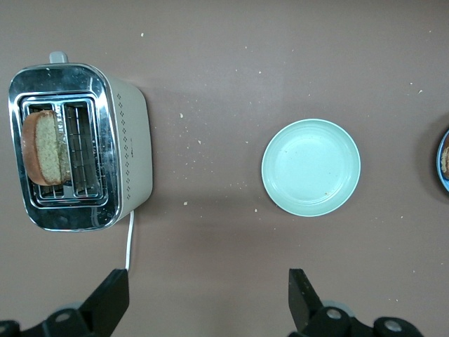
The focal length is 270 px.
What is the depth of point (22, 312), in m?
0.63
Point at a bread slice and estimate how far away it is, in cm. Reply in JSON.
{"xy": [41, 149], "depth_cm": 35.5}
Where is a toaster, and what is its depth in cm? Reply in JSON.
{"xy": [102, 122], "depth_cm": 38.6}
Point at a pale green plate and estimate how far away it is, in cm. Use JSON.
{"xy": [311, 161], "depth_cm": 56.0}
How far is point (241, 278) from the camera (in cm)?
60.6
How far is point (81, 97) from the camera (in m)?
0.38
